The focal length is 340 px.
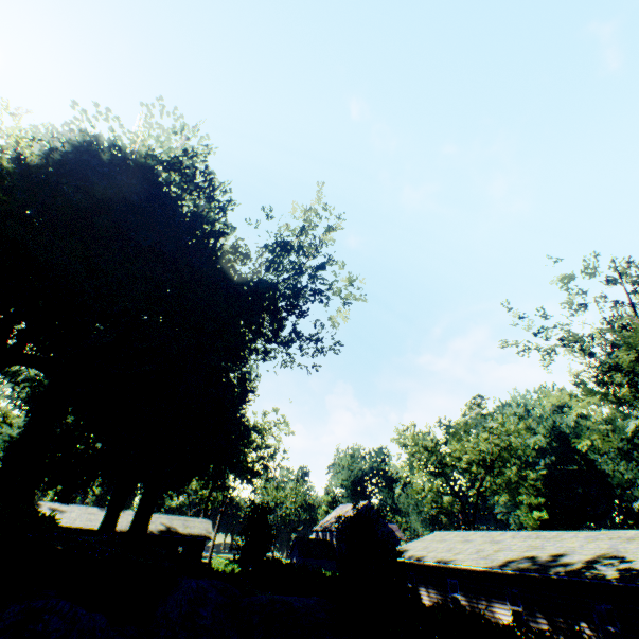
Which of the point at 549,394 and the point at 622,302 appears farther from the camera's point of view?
the point at 549,394

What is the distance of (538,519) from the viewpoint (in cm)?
5936

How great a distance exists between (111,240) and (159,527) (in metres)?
37.8

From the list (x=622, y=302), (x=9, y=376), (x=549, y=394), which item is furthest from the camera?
(x=549, y=394)

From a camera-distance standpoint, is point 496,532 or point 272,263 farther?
point 496,532

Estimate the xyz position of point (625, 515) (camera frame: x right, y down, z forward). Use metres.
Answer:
(60.57, 38.71, 69.32)

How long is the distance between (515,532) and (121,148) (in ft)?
122

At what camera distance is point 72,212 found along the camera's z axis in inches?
807

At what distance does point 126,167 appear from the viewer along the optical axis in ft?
67.6

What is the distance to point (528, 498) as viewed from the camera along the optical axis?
203 feet

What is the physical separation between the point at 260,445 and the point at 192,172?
156ft

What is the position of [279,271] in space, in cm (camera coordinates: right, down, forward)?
(-235, -278, 1937)

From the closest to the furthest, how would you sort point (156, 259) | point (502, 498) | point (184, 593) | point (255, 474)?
point (184, 593) → point (156, 259) → point (255, 474) → point (502, 498)

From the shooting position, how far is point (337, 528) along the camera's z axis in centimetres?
1272

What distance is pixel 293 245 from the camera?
20950 millimetres

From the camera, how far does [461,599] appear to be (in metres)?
22.6

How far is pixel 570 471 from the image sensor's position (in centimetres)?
5937

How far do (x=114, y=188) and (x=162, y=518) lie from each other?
42.2 meters

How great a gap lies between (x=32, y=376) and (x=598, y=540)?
4328 cm

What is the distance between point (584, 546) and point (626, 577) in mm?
5284

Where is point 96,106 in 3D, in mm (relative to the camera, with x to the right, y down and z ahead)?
(-12278, -11754, 18163)

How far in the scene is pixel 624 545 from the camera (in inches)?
694

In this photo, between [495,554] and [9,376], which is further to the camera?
[9,376]
